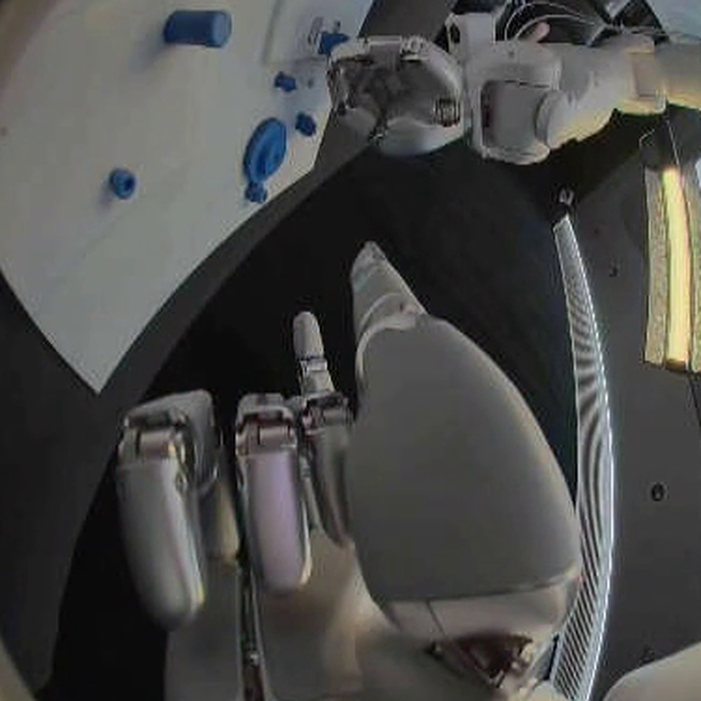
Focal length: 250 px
Input: The surface at (576, 457) or the surface at (214, 146): which one is nearer the camera?
1: the surface at (214, 146)
2: the surface at (576, 457)
Output: 1: the surface at (214, 146)
Input: what is distance of the surface at (472, 251) to the camera
1: 122 cm
2: 314 cm
3: 196 cm
4: 504 cm
Output: 1: 122 cm
Input: which of the surface at (324, 109) and the surface at (513, 296) does the camera see from farther away
1: the surface at (513, 296)
2: the surface at (324, 109)
Output: 1: the surface at (513, 296)
Input: In this picture, how far from the camera is the surface at (574, 193)?
1: 339 cm
2: 208 cm
Output: 2: 208 cm
Input: what is distance of the surface at (507, 350) to the camera
1: 103 cm
2: 202 cm
3: 53 cm
4: 27 cm
Output: 1: 103 cm
